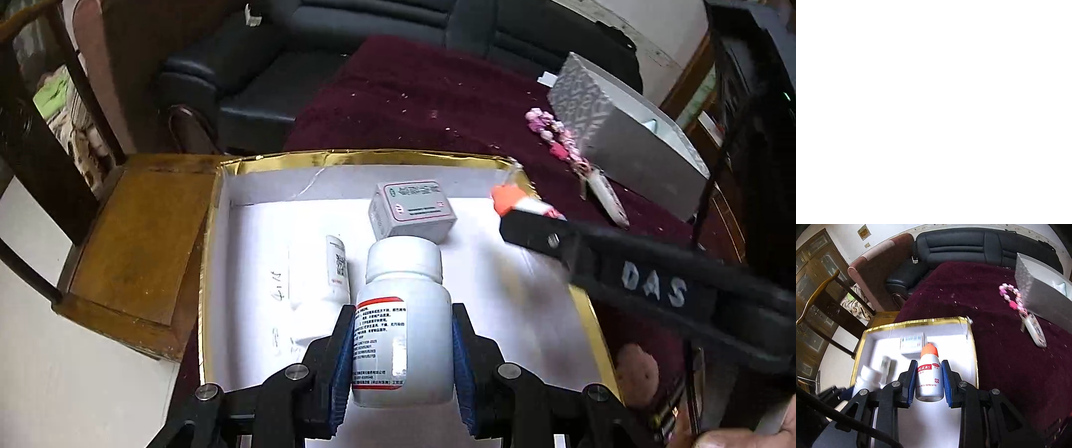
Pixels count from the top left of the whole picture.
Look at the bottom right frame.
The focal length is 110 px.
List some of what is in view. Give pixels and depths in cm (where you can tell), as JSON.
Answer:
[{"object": "dark red cloth", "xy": [1005, 326], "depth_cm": 19.4}, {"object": "grey patterned box", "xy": [1044, 291]}, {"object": "orange cap", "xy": [929, 350], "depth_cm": 12.2}, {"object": "pill bottle", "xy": [868, 379], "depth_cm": 10.9}, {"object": "white fob", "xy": [1035, 329]}]

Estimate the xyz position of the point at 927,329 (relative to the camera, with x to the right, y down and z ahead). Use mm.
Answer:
(-11, -11, 201)

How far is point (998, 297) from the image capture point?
23.4cm

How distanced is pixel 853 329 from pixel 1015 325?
0.85 meters

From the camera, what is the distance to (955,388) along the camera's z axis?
0.07 meters

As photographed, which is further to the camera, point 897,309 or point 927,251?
point 897,309

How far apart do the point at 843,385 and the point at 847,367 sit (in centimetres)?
29.7

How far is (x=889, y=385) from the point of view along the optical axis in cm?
7.2

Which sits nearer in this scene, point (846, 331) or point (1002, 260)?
point (1002, 260)

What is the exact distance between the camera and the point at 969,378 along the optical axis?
0.525 feet

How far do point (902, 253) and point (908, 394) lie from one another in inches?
56.77

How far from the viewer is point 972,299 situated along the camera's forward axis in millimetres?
251

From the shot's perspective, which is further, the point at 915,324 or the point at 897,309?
the point at 897,309

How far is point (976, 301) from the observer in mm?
243

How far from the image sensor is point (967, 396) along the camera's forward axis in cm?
6.4

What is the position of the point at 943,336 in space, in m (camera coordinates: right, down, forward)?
(0.017, 0.000, 0.207)

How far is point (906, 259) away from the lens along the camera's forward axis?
1.09 meters

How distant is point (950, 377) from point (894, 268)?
130.9 centimetres
